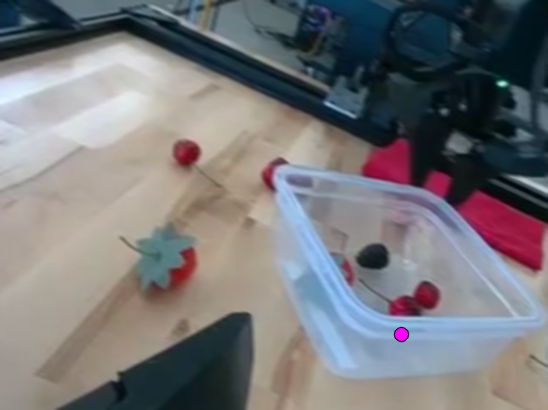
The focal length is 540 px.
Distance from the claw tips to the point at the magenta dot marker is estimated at 7.7 in.
